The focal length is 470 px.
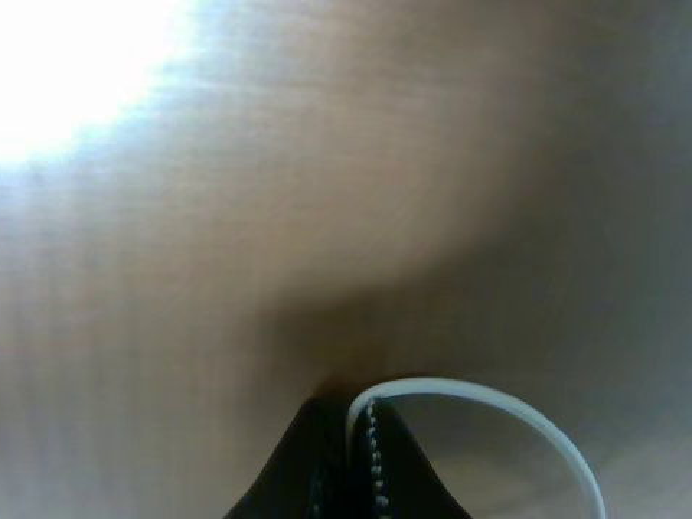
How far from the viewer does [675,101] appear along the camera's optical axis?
0.072 meters

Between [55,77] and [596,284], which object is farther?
[596,284]

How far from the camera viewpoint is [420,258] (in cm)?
8.2

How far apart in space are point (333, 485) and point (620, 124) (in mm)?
78

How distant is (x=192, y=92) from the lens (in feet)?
0.214

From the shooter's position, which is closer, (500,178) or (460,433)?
(500,178)

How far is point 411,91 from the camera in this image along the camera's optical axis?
0.068m

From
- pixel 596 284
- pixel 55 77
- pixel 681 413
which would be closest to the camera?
pixel 55 77

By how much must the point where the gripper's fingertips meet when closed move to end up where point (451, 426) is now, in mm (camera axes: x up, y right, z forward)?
(-2, 23, 5)

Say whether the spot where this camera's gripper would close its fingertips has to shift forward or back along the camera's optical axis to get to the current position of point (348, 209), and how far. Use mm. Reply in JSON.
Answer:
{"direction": "back", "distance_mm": 19}

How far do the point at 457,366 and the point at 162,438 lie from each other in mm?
64

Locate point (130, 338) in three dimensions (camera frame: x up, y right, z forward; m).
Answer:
(-0.014, -0.039, 0.085)

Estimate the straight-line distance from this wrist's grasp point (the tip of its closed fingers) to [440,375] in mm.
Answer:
22

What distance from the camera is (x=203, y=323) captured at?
8.5 centimetres

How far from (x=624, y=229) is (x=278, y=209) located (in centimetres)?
6.1

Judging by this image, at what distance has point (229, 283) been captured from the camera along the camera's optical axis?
81 millimetres

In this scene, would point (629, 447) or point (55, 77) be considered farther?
point (629, 447)

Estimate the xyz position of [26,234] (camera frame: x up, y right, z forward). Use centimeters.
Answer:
(0.4, -5.0, 7.3)

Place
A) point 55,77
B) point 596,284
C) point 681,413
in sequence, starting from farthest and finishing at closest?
point 681,413 > point 596,284 > point 55,77

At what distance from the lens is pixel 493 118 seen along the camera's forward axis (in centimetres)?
7.1

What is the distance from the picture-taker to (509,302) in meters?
0.089

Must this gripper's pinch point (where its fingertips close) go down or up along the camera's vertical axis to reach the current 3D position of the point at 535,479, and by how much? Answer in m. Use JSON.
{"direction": "down", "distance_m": 0.020}

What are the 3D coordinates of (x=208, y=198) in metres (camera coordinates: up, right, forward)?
(0.010, -0.021, 0.073)

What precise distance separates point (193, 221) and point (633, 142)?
72 millimetres

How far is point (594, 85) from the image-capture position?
0.070 metres

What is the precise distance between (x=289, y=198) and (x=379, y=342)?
34mm
